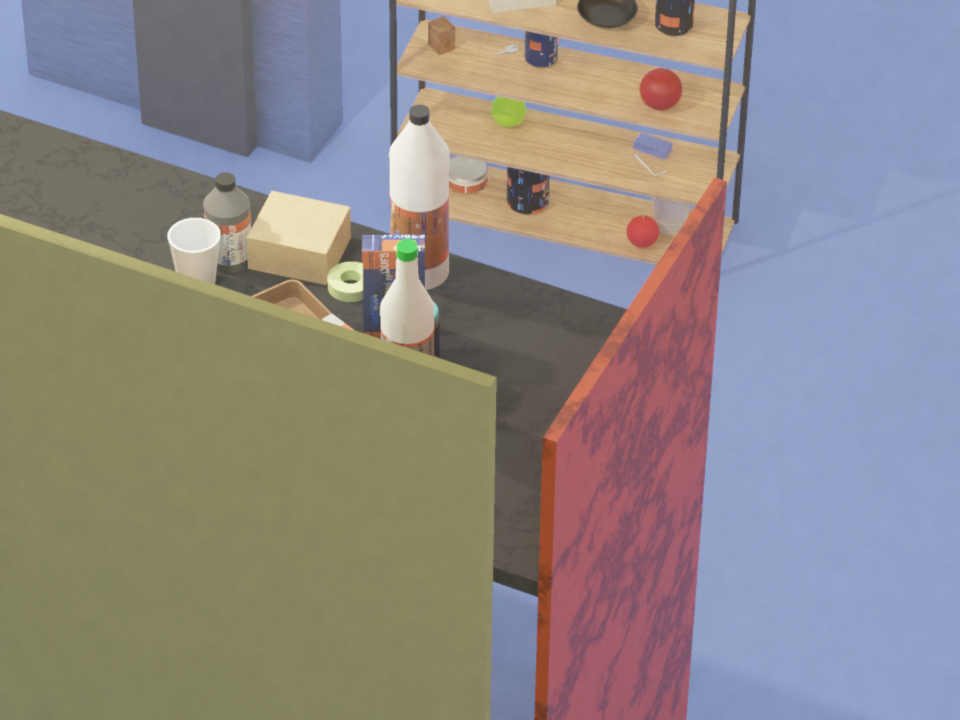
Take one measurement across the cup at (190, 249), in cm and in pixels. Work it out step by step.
Physical size ~ 7.1 cm
Opposite edges: (170, 247), (217, 252)
Size in the image = sqrt((217 - 170)**2 + (252 - 247)**2) = 47 px
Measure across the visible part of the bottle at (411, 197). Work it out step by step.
Physical size ~ 8.6 cm
Opposite edges: (390, 197), (448, 197)
Size in the image = 448 - 390 = 58 px
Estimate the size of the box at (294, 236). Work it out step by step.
Physical size ~ 14.5 cm
Opposite edges: (252, 228), (345, 247)
Size in the image = sqrt((345 - 252)**2 + (247 - 228)**2) = 95 px
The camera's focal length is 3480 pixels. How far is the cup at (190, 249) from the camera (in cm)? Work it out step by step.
Distance = focal length * physical size / size in the image = 3480 * 7.1 / 47 = 525.7 cm
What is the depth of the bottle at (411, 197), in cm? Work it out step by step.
Distance = focal length * physical size / size in the image = 3480 * 8.6 / 58 = 516.0 cm
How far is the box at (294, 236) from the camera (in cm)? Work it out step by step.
Distance = focal length * physical size / size in the image = 3480 * 14.5 / 95 = 531.2 cm
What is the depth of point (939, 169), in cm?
687.1
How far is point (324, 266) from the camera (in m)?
5.230
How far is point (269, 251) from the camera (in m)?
5.243
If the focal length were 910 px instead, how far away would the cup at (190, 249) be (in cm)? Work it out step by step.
Distance = focal length * physical size / size in the image = 910 * 7.1 / 47 = 137.5 cm
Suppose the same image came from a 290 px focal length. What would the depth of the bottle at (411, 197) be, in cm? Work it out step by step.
Distance = focal length * physical size / size in the image = 290 * 8.6 / 58 = 43.0 cm
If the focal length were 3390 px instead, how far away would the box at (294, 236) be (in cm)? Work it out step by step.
Distance = focal length * physical size / size in the image = 3390 * 14.5 / 95 = 517.4 cm
